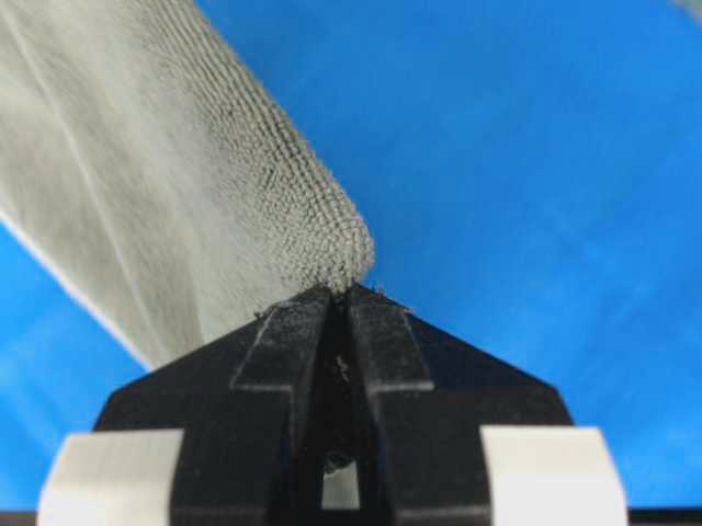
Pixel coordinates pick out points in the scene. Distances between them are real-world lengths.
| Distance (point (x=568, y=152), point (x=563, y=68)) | 47 millimetres. |
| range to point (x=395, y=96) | 376 millimetres. |
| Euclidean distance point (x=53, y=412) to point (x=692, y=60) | 370 millimetres. |
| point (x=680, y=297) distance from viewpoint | 349 millimetres. |
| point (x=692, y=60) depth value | 367 millimetres. |
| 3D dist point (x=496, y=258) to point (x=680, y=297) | 91 millimetres. |
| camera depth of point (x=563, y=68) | 375 millimetres. |
